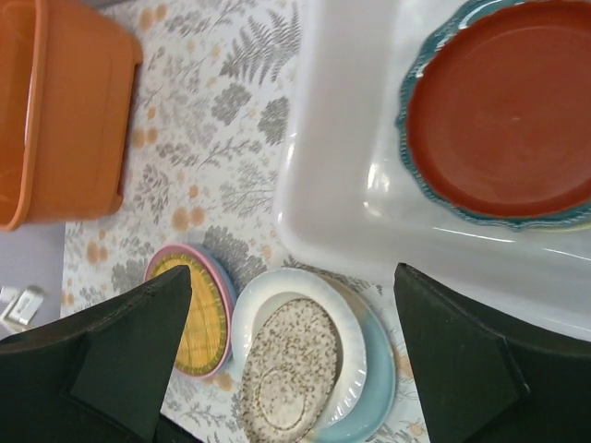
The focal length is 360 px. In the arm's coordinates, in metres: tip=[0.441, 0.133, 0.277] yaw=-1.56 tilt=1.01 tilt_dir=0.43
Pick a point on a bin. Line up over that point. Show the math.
Bin: at (341, 185)
Going straight down, the gripper lands at: (430, 248)
Gap right in the picture ~ -0.080 m
Gap up in the picture ~ 0.063 m
Picture right, in the arm's axes = (cos(yaw), sin(yaw)) = (cos(-1.56), sin(-1.56)) = (0.011, -1.000)
Picture up, in the arm's axes = (-sin(yaw), cos(yaw)) = (1.000, 0.011)
Move = gap right * picture right + gap up * picture up = -0.080 * (0.011, -1.000) + 0.063 * (1.000, 0.011) = (0.062, 0.081) m
Target = tip + move = (0.441, 0.133) + (0.062, 0.081) = (0.503, 0.214) m
Length of the move = sqrt(0.062**2 + 0.081**2) = 0.102 m
Lined up before moving (within 0.02 m)? 0.102 >= 0.02, so no
